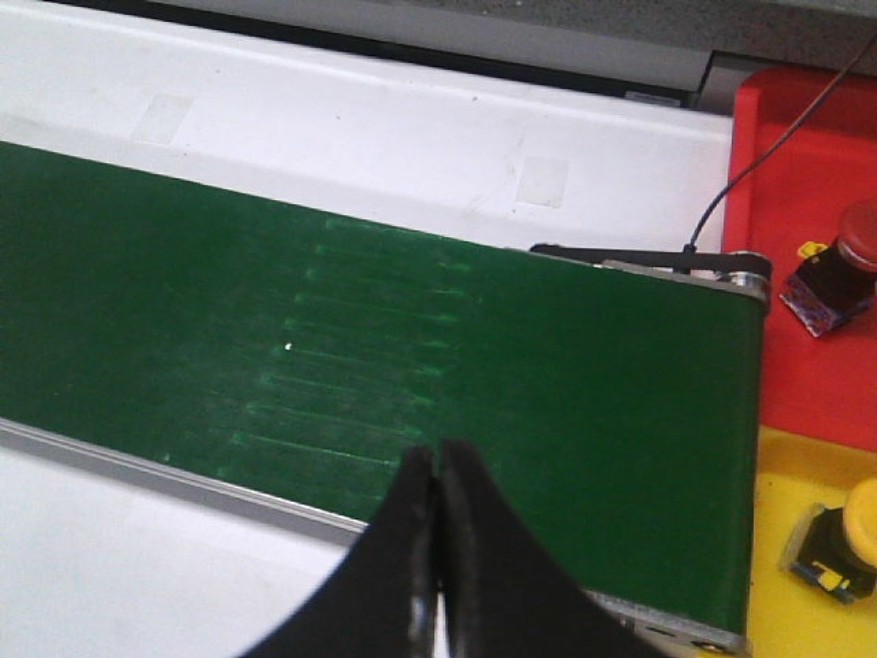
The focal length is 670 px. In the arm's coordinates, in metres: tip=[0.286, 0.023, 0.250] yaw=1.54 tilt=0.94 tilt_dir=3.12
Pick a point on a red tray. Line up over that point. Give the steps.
Red tray: pixel (820, 380)
Where the gripper would land: (461, 638)
Gap right in the image ≈ 0.199 m
Gap up in the image ≈ 0.132 m
Image right, in the arm's axes = (cos(yaw), sin(yaw)) = (cos(1.54), sin(1.54)) = (0.031, 1.000)
Image up, in the arm's axes = (-sin(yaw), cos(yaw)) = (-1.000, 0.031)
Move = gap right × image right + gap up × image up = 0.199 × (0.031, 1.000) + 0.132 × (-1.000, 0.031) = (-0.126, 0.203) m
New position = tip + move = (0.286, 0.023) + (-0.126, 0.203) = (0.160, 0.226) m
Length of the move = √((-0.126)² + 0.203²) = 0.239 m
Lined up already (within 0.02 m)? 0.239 ≥ 0.02, so no
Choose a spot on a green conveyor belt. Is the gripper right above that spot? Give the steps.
Green conveyor belt: pixel (269, 346)
Where the gripper would land: (461, 638)
Gap right in the image ≈ -0.086 m
Gap up in the image ≈ 0.124 m
Image right, in the arm's axes = (cos(yaw), sin(yaw)) = (cos(1.54), sin(1.54)) = (0.031, 1.000)
Image up, in the arm's axes = (-sin(yaw), cos(yaw)) = (-1.000, 0.031)
Move = gap right × image right + gap up × image up = -0.086 × (0.031, 1.000) + 0.124 × (-1.000, 0.031) = (-0.127, -0.082) m
New position = tip + move = (0.286, 0.023) + (-0.127, -0.082) = (0.159, -0.059) m
Length of the move = √((-0.127)² + (-0.082)²) = 0.151 m
Lined up (within 0.02 m)? 0.151 ≥ 0.02, so no
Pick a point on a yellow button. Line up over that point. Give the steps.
Yellow button: pixel (859, 510)
Where the gripper would land: (461, 638)
Gap right in the image ≈ 0.157 m
Gap up in the image ≈ 0.041 m
Image right, in the arm's axes = (cos(yaw), sin(yaw)) = (cos(1.54), sin(1.54)) = (0.031, 1.000)
Image up, in the arm's axes = (-sin(yaw), cos(yaw)) = (-1.000, 0.031)
Move = gap right × image right + gap up × image up = 0.157 × (0.031, 1.000) + 0.041 × (-1.000, 0.031) = (-0.036, 0.158) m
New position = tip + move = (0.286, 0.023) + (-0.036, 0.158) = (0.250, 0.181) m
Length of the move = √((-0.036)² + 0.158²) = 0.162 m
Lined up already (within 0.02 m)? 0.162 ≥ 0.02, so no
